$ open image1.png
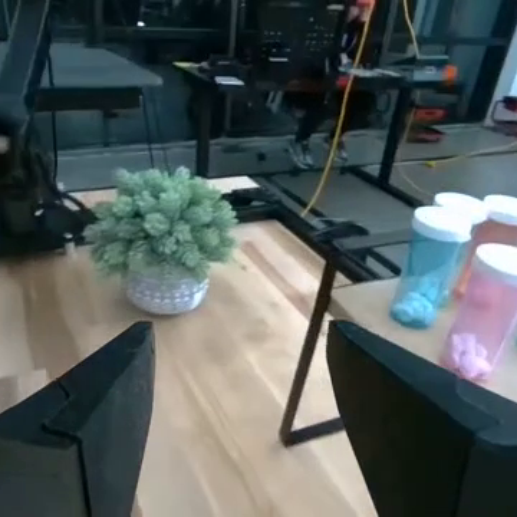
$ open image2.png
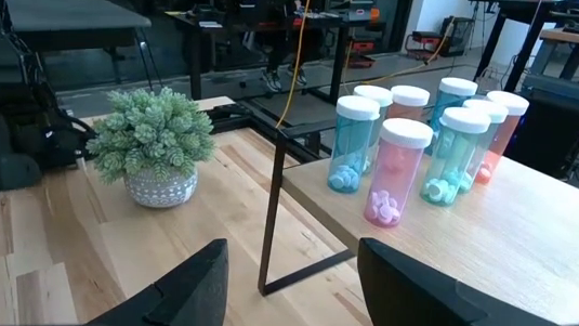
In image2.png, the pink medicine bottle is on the right.
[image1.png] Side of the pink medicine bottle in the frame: right.
